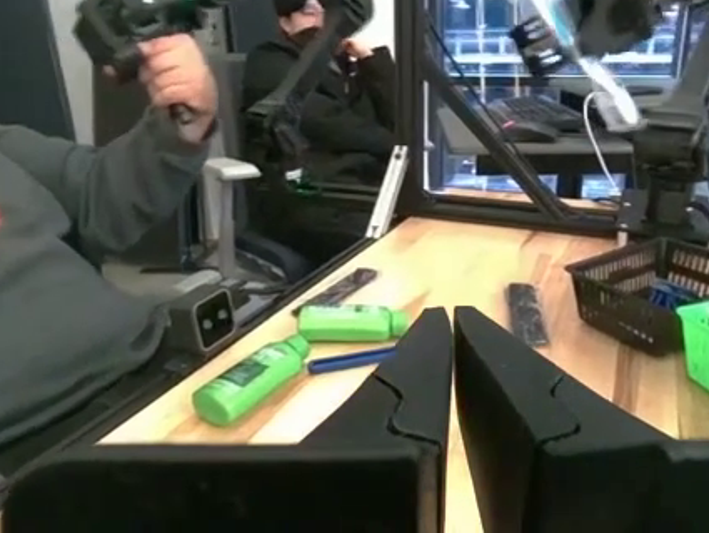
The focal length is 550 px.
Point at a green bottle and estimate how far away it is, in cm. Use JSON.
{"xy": [226, 398], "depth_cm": 36.7}
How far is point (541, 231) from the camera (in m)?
0.760
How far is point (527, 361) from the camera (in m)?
0.079
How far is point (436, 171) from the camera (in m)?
0.858
